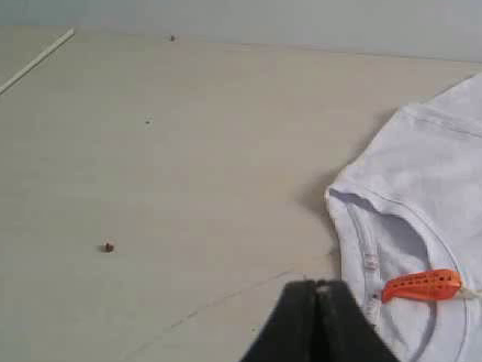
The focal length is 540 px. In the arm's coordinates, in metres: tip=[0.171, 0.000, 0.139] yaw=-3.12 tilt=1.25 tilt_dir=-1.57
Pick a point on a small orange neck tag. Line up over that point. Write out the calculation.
Small orange neck tag: pixel (422, 285)
Spot straight below the gripper: below the image
Offset right in the image ≈ 0.078 m
Offset up in the image ≈ 0.146 m
Image right, in the arm's axes = (cos(yaw), sin(yaw)) = (cos(-3.12), sin(-3.12)) = (-1.000, -0.022)
Image up, in the arm's axes = (-sin(yaw), cos(yaw)) = (0.022, -1.000)
Move = offset right × image right + offset up × image up = 0.078 × (-1.000, -0.022) + 0.146 × (0.022, -1.000) = (-0.075, -0.148) m
Goal = tip + move = (0.171, 0.000) + (-0.075, -0.148) = (0.096, -0.148) m
Distance to move = √((-0.075)² + (-0.148)²) = 0.166 m
Already lined up (within 0.02 m)? 0.166 ≥ 0.02, so no
